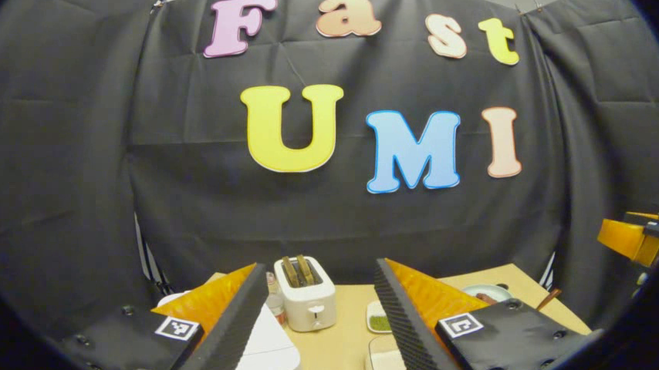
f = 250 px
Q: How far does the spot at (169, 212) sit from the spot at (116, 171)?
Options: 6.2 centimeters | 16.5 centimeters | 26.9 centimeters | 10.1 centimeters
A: 26.9 centimeters
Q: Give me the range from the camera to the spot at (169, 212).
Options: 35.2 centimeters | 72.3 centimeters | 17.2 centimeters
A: 72.3 centimeters
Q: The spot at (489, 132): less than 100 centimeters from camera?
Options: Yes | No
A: Yes
